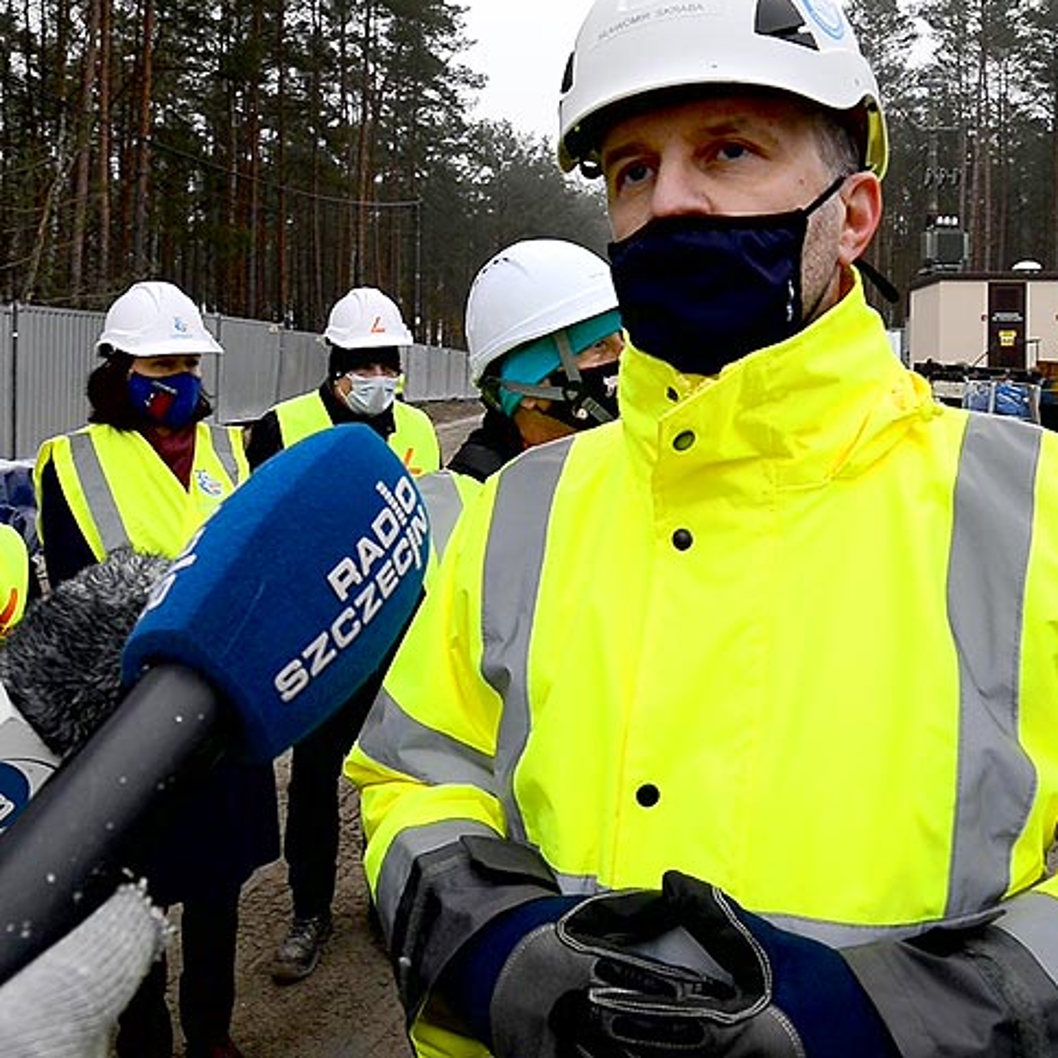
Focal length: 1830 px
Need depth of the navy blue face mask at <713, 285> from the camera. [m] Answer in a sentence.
From where the picture was taken, the navy blue face mask at <713, 285> is about 1.56 metres away.
